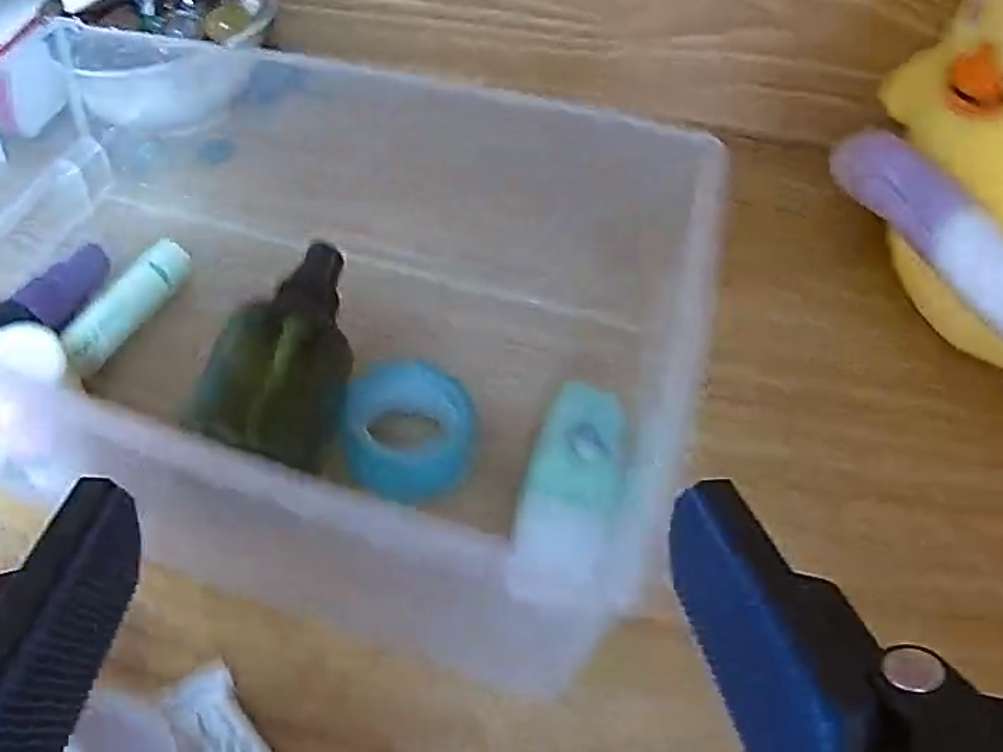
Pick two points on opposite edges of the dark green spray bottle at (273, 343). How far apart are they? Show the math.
Real span ≈ 3.9 cm
Edge pixels: (225, 326), (352, 372)
Span in pixels = √((352 - 225)² + (372 - 326)²) = 135 px
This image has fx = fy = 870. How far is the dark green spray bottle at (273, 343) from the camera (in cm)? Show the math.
Depth = focal length · real span / span in pixels = 870 · 3.9 / 135 = 25.1 cm
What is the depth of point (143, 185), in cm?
35.5
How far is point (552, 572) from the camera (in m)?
0.15
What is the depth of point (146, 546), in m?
0.23
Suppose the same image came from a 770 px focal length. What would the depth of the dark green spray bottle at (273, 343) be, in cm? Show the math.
Depth = focal length · real span / span in pixels = 770 · 3.9 / 135 = 22.2 cm
